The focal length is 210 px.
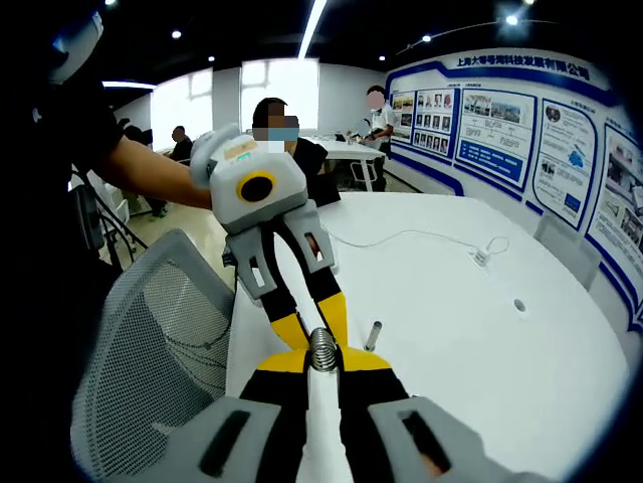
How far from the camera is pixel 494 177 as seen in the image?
1740mm

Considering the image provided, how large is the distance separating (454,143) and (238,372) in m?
3.224

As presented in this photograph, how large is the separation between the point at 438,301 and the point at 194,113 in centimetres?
517.3

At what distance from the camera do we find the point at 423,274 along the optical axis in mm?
426

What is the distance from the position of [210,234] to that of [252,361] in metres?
2.199

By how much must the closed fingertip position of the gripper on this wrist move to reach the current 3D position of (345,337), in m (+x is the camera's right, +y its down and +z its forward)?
(0.010, 0.002, 0.018)

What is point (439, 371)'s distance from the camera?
0.238 meters

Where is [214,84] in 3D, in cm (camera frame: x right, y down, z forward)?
(-235.1, -351.3, 302.0)

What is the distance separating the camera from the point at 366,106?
3.886m

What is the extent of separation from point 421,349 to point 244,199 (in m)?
0.308

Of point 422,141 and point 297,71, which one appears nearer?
point 422,141

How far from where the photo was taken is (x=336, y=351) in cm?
11.8

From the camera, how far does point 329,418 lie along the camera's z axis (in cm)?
19.5

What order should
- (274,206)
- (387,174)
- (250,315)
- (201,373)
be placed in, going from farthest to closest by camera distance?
(387,174) > (250,315) > (201,373) > (274,206)

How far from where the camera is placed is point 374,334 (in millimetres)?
257

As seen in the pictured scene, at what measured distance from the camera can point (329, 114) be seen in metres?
3.916

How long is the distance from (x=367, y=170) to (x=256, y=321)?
7.104 feet

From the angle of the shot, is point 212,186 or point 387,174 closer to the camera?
point 212,186

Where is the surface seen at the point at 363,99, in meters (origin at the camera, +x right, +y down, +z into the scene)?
(0.843, -3.318, 3.792)

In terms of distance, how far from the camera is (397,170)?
4057 millimetres

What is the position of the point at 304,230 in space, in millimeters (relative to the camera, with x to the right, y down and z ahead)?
(-16, -15, 171)

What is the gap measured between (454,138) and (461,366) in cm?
306.7

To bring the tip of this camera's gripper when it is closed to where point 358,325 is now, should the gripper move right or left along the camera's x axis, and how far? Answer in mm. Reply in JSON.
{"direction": "right", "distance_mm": 48}

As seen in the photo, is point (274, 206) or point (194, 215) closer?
point (274, 206)

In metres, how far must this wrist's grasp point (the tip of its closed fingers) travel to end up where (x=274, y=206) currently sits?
0.111

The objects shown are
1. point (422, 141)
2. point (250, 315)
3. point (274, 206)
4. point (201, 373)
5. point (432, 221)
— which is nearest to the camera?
point (274, 206)

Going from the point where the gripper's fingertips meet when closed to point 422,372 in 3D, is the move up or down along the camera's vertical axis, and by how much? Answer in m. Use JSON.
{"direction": "down", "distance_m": 0.113}
